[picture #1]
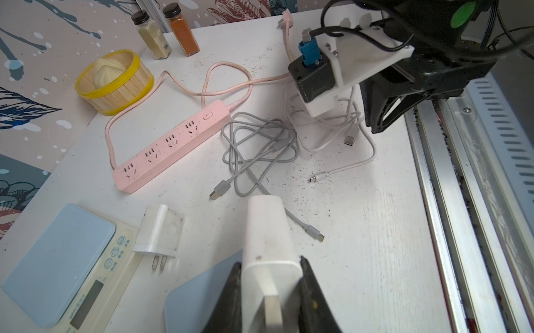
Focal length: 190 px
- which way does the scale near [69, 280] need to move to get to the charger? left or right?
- Right
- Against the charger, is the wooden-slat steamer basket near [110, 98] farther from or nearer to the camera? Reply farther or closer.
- Farther
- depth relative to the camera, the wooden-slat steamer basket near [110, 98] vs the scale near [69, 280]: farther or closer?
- Farther
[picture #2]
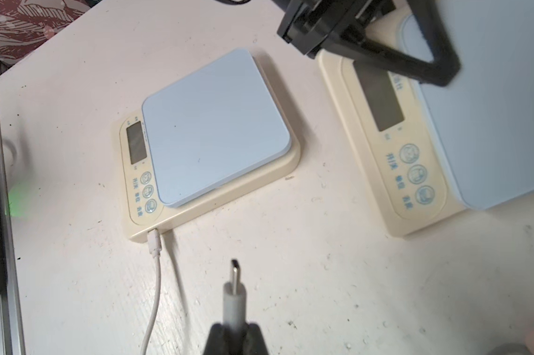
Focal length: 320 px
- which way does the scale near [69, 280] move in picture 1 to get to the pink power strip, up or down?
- Up
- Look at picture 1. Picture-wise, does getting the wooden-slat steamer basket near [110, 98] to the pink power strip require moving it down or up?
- Down
